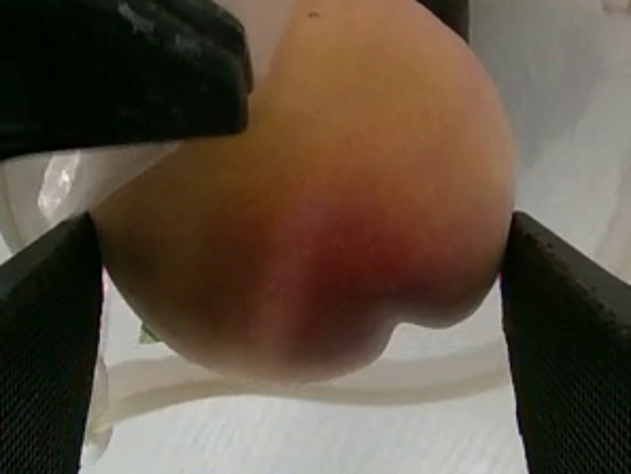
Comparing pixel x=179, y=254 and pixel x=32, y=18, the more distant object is pixel x=179, y=254.
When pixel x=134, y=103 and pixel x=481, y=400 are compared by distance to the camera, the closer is pixel x=134, y=103.
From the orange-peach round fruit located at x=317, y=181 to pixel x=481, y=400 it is one hundred eighty-eight millimetres.
